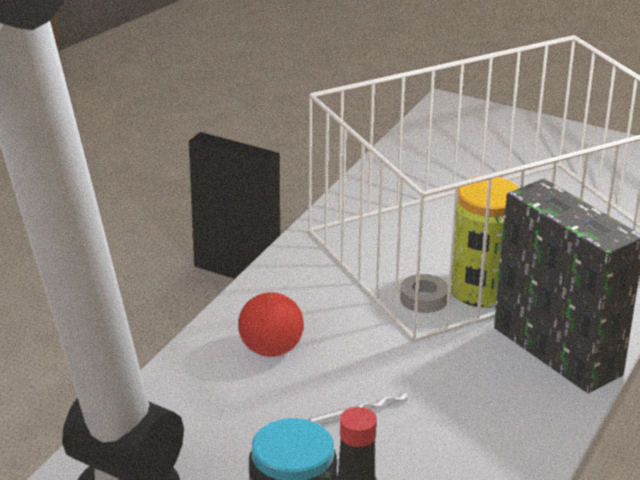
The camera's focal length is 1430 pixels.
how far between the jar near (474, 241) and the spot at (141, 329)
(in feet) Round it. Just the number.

5

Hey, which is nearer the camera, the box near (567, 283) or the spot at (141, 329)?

box near (567, 283)

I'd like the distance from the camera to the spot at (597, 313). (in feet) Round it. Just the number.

5

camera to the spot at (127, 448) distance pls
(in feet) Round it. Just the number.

5

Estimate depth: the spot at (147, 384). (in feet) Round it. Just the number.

5

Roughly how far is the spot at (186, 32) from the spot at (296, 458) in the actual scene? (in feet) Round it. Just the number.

11

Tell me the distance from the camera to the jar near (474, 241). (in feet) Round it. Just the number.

6

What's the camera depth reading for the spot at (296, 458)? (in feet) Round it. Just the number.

4

